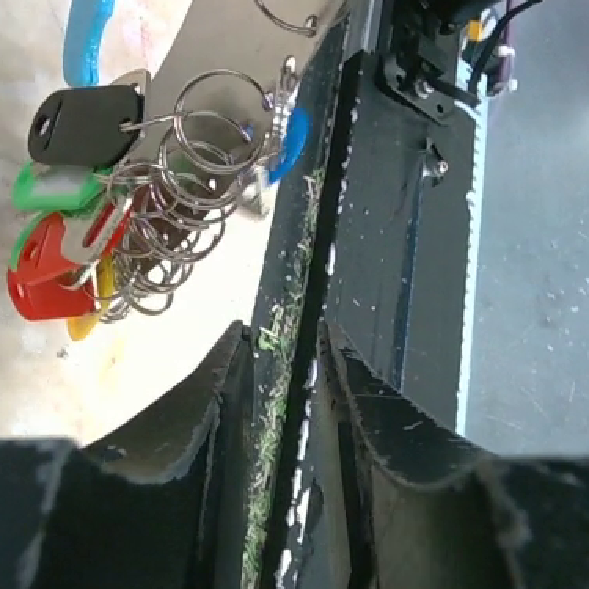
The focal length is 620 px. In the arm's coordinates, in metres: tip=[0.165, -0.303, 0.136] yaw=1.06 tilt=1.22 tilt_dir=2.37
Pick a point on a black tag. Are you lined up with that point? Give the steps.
Black tag: at (77, 132)
Where the gripper would land if lowered straight down: (112, 376)
Error right in the picture ≈ -0.046 m
Error up in the picture ≈ 0.054 m
Picture right, in the arm's axes = (cos(yaw), sin(yaw)) = (cos(1.06), sin(1.06)) = (0.489, 0.872)
Picture up, in the arm's axes = (-sin(yaw), cos(yaw)) = (-0.872, 0.489)
Move = error right · picture right + error up · picture up = -0.046 · (0.489, 0.872) + 0.054 · (-0.872, 0.489) = (-0.070, -0.014) m
Goal = tip + move = (0.165, -0.303) + (-0.070, -0.014) = (0.095, -0.317) m
Length of the move = √((-0.070)² + (-0.014)²) = 0.071 m
Lined up (within 0.02 m)? 0.071 ≥ 0.02, so no
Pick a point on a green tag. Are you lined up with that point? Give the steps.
Green tag: at (52, 189)
Where the gripper would land if lowered straight down: (112, 376)
Error right in the picture ≈ -0.049 m
Error up in the picture ≈ 0.041 m
Picture right, in the arm's axes = (cos(yaw), sin(yaw)) = (cos(1.06), sin(1.06)) = (0.489, 0.872)
Picture up, in the arm's axes = (-sin(yaw), cos(yaw)) = (-0.872, 0.489)
Move = error right · picture right + error up · picture up = -0.049 · (0.489, 0.872) + 0.041 · (-0.872, 0.489) = (-0.060, -0.023) m
Goal = tip + move = (0.165, -0.303) + (-0.060, -0.023) = (0.105, -0.326) m
Length of the move = √((-0.060)² + (-0.023)²) = 0.064 m
Lined up (within 0.02 m)? 0.064 ≥ 0.02, so no
